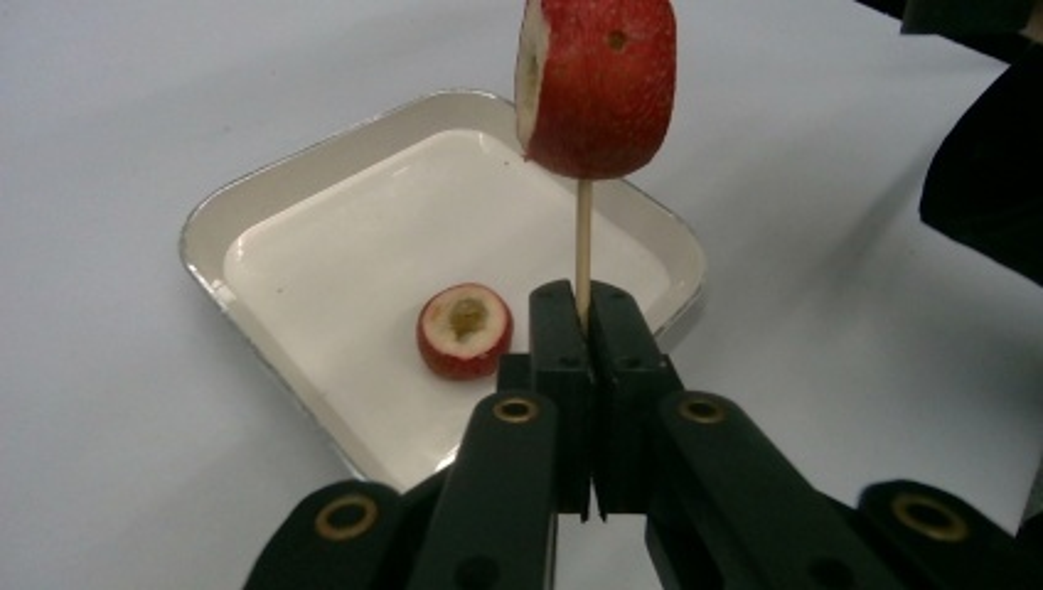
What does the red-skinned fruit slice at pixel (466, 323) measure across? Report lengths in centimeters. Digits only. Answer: 2.9
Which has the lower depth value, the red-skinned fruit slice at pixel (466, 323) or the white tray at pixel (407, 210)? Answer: red-skinned fruit slice
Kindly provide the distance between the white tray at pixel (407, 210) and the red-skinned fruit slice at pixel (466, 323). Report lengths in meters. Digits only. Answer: 0.072
